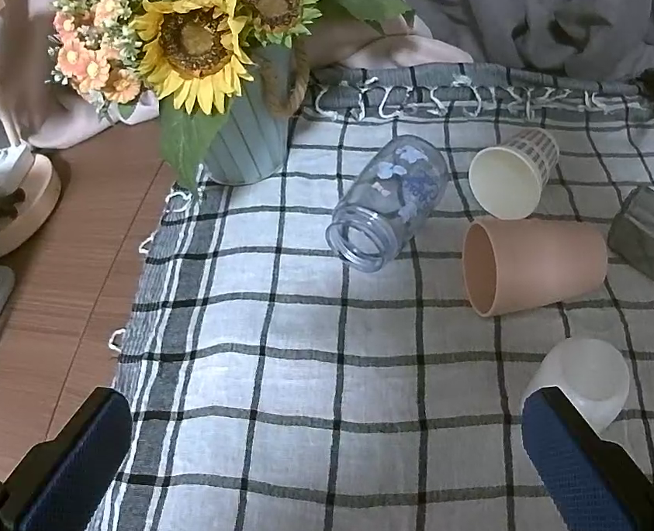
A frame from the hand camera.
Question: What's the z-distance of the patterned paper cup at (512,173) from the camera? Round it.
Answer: approximately 16 inches

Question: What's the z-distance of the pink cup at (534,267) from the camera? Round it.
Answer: approximately 13 inches

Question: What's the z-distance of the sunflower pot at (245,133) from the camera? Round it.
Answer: approximately 17 inches

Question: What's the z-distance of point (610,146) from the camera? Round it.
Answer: approximately 20 inches

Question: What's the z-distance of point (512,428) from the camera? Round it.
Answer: approximately 12 inches

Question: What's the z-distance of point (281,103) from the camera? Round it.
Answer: approximately 17 inches

